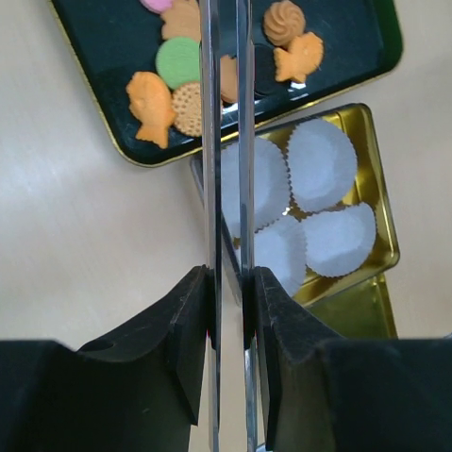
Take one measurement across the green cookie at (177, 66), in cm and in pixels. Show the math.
True size ~ 3.9 cm
Endpoints: (176, 37), (178, 86)
Apparent size = sqrt((178 - 176)**2 + (86 - 37)**2) = 49 px
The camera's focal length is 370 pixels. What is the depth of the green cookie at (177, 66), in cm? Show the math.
Distance = focal length * true size / apparent size = 370 * 3.9 / 49 = 29.4 cm
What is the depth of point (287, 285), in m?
0.381
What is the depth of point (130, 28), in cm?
31.1
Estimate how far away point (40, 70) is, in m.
0.295
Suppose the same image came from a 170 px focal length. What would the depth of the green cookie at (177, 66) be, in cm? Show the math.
Distance = focal length * true size / apparent size = 170 * 3.9 / 49 = 13.5 cm
